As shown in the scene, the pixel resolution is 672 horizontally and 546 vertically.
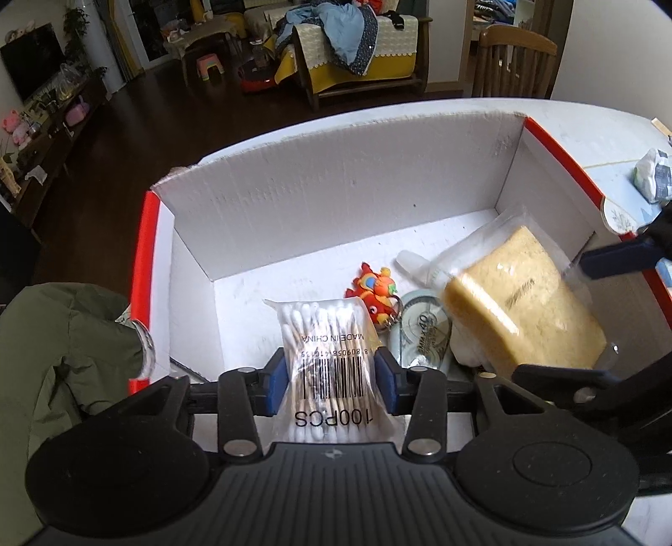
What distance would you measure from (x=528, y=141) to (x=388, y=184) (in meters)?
0.12

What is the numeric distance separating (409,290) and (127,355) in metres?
0.39

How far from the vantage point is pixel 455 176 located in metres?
0.23

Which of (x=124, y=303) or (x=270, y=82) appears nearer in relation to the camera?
(x=124, y=303)

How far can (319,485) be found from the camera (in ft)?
0.16

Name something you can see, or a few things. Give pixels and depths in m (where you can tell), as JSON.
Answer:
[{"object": "white tube", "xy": [415, 262], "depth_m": 0.250}, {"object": "sponge", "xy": [524, 311], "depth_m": 0.142}, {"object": "tape roll", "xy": [424, 332], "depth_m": 0.204}, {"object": "open cardboard box", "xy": [337, 201], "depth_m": 0.225}, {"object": "red toy keychain", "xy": [374, 295], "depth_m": 0.216}, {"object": "green sleeve", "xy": [63, 336]}]

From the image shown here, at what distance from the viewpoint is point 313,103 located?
1.65m

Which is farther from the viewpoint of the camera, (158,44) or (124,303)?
(158,44)

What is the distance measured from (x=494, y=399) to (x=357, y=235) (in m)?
0.20

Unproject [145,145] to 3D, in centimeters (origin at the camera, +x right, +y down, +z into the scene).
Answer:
(-133.4, -96.1, 180.5)

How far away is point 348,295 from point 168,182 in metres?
0.15

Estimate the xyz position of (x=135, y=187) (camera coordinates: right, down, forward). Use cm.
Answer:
(-117.6, -55.2, 154.7)

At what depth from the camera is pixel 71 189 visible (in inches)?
66.70

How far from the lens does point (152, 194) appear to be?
6.56 inches

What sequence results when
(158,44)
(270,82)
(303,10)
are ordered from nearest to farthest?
(303,10)
(270,82)
(158,44)

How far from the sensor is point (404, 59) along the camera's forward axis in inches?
58.95

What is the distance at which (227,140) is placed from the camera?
1663 mm

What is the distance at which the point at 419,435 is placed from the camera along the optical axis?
64mm
